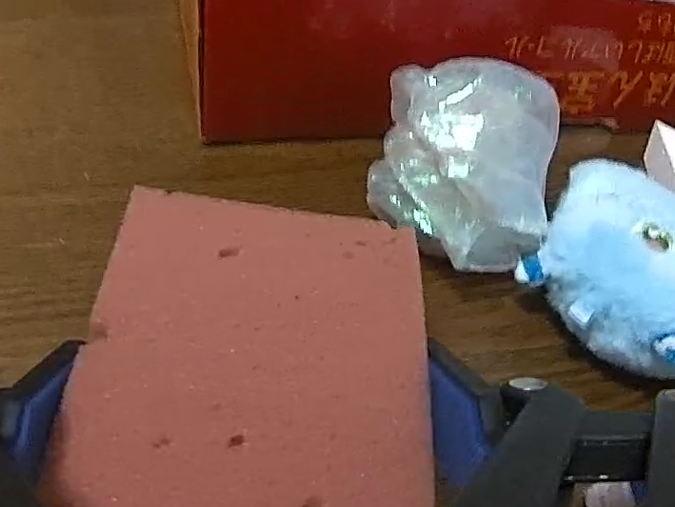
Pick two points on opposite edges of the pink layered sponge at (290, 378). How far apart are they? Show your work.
Physical size ≈ 6.6 cm
Edges: (71, 375), (426, 380)
Size in the image = √((426 − 71)² + (380 − 375)²) = 355 px
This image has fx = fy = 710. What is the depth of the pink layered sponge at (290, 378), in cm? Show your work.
Depth = focal length × physical size ÷ size in the image = 710 × 6.6 ÷ 355 = 13.2 cm
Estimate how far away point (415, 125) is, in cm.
20.5
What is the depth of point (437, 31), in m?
0.256
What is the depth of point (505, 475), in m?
0.076
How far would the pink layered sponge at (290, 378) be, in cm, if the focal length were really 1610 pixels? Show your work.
Depth = focal length × physical size ÷ size in the image = 1610 × 6.6 ÷ 355 = 29.9 cm
